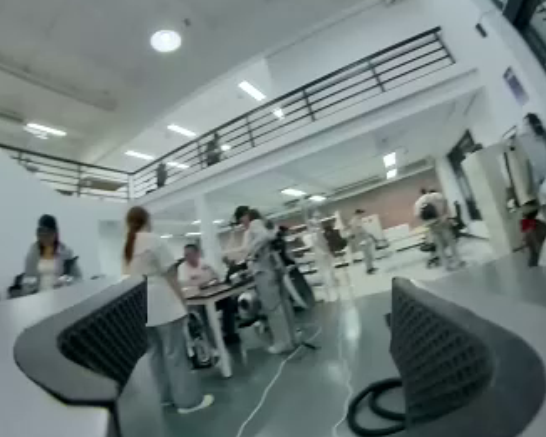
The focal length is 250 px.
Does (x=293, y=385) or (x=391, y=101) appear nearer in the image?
(x=293, y=385)

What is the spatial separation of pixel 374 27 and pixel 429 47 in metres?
1.107

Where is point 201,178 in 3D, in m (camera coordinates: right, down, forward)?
(-1.466, -0.794, 5.043)

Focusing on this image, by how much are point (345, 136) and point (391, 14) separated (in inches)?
104.06

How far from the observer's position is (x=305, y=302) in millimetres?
2657

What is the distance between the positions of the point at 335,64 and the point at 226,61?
8.103 ft

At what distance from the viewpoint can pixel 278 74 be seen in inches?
180.26

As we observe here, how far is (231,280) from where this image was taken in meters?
2.794

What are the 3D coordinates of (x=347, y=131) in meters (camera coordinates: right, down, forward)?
(1.207, -1.347, 3.780)

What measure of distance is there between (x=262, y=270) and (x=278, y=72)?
13.158 feet

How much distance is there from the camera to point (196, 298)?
2.297 m

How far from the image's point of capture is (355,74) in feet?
12.309

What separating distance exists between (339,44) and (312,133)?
6.384 feet

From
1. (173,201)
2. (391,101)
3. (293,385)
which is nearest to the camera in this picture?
(293,385)

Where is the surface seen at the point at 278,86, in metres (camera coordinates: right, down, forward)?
(0.138, -2.624, 4.584)

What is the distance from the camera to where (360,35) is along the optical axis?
3.753m

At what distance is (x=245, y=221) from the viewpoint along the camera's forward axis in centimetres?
272.8

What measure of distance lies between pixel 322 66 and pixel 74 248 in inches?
213.33

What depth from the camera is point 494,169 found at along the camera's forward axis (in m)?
3.211

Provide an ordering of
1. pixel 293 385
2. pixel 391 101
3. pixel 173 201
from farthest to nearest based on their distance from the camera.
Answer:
1. pixel 173 201
2. pixel 391 101
3. pixel 293 385

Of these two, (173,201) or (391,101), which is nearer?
(391,101)

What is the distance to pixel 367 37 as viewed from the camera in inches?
145.76
